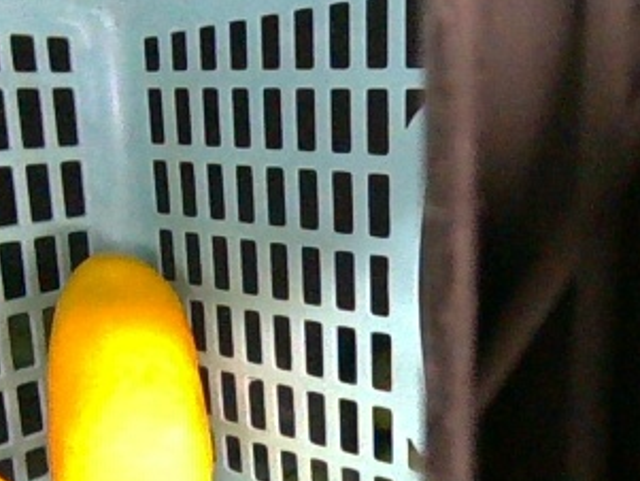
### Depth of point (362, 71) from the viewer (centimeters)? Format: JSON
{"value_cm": 26.0}

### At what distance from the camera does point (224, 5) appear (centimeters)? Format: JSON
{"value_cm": 29.0}

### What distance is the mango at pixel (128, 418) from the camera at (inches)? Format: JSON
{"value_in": 11.1}

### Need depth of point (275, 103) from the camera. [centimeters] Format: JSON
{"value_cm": 28.5}

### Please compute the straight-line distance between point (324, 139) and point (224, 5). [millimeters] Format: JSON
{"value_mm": 57}

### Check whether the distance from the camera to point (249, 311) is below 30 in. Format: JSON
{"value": true}

